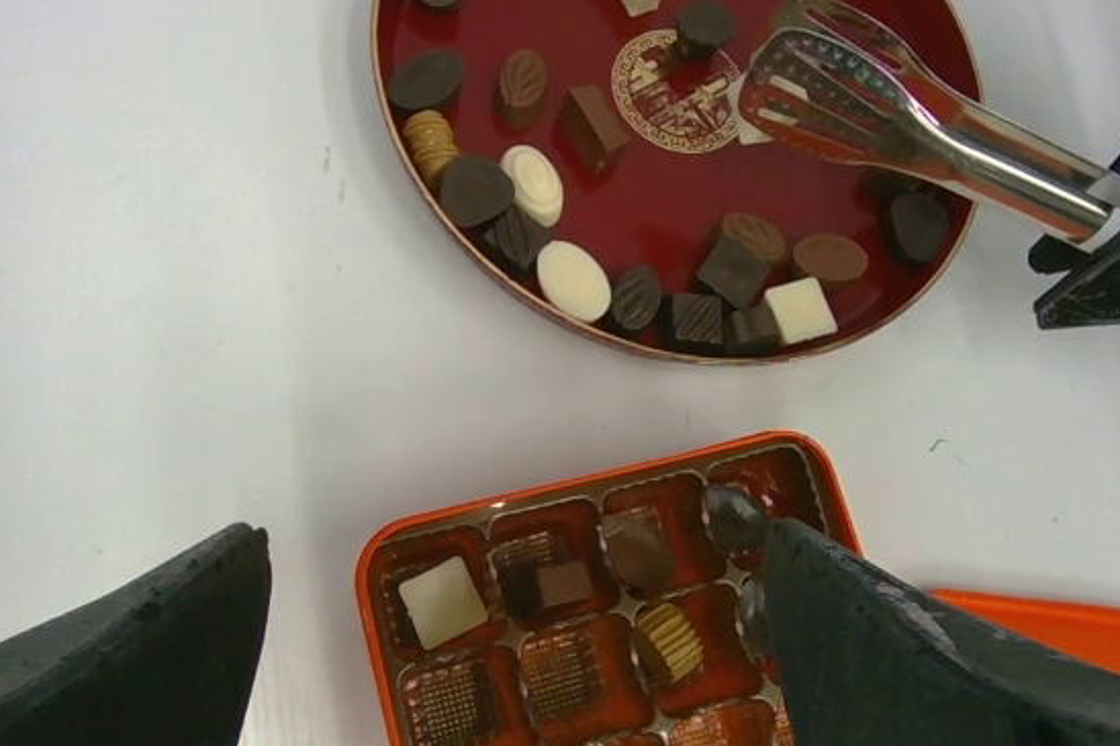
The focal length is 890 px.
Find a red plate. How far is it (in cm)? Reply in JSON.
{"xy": [646, 209], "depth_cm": 41.3}
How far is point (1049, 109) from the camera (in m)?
0.480
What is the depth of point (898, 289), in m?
0.415
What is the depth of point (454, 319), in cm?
38.7
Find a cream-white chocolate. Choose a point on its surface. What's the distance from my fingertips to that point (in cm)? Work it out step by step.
Where the fingertips would meet: at (512, 538), depth ≈ 14.9 cm
Cream-white chocolate: at (526, 164), depth ≈ 39.6 cm
Forward = object depth - fingertip depth = 39.6 - 14.9 = 24.7 cm
Right of the fingertips ≈ 0.3 cm
Down from the fingertips ≈ -13.7 cm
Distance = sqrt(forward^2 + right^2 + down^2) = sqrt(24.7^2 + 0.3^2 + (-13.7)^2) = 28.2 cm
